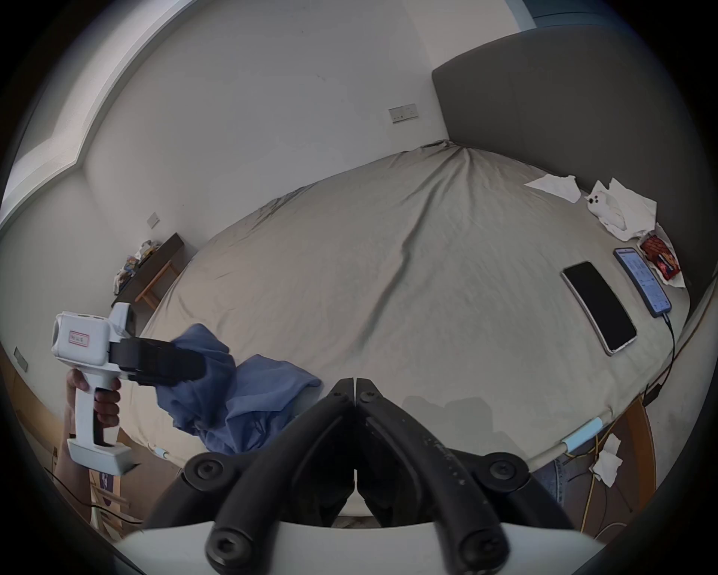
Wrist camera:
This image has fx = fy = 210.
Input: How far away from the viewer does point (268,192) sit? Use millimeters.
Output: about 1305 mm
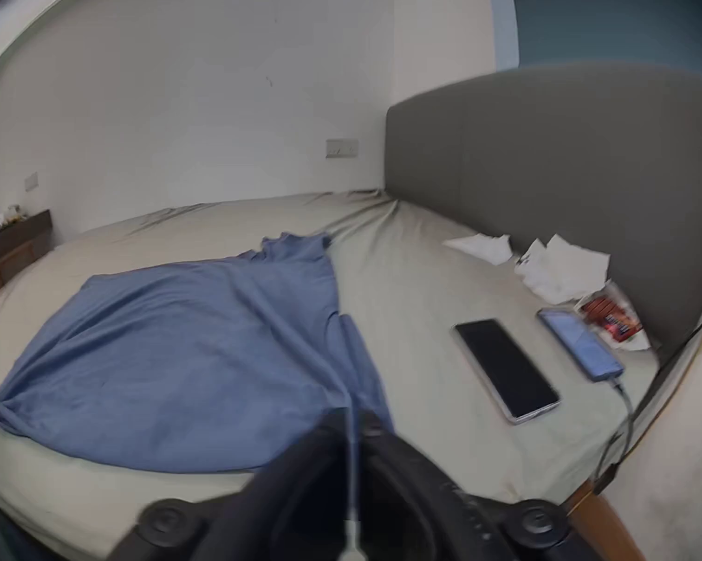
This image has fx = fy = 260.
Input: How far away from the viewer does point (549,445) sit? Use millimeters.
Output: about 172 mm
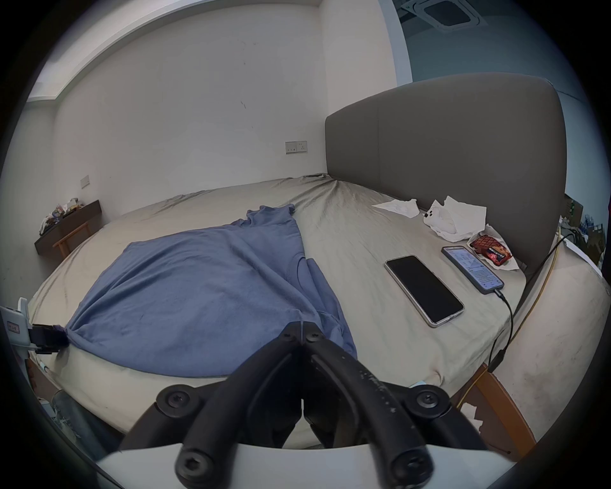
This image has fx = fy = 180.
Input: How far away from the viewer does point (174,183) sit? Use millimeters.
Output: about 1173 mm
